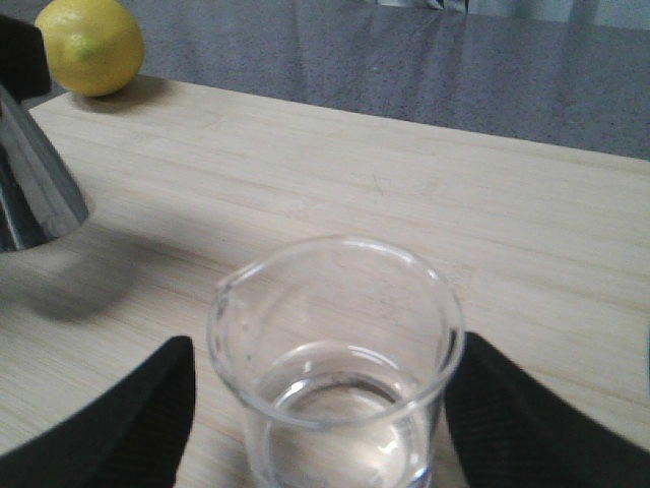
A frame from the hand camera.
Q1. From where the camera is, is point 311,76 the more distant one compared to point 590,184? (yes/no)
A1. yes

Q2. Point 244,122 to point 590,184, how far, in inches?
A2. 7.7 in

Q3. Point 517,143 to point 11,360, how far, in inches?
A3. 9.9 in

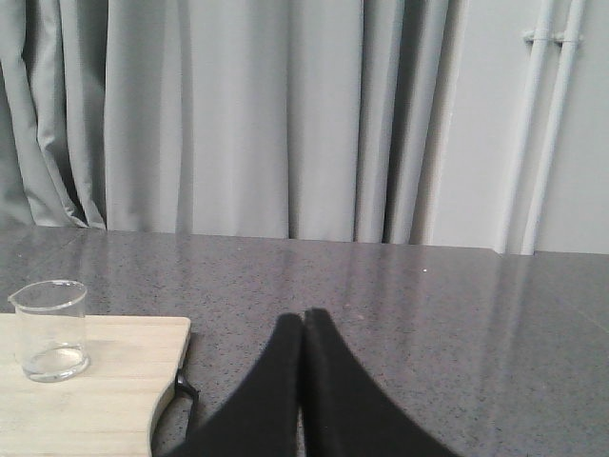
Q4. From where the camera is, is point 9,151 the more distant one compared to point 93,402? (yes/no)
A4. yes

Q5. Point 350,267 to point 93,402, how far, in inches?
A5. 16.3 in

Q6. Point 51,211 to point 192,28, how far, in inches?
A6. 14.4 in

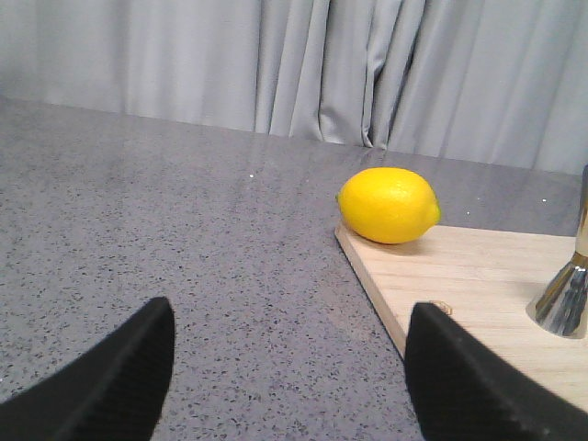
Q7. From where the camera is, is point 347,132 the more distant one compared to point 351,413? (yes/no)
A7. yes

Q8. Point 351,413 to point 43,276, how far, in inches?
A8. 8.7 in

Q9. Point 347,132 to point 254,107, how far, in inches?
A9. 6.5 in

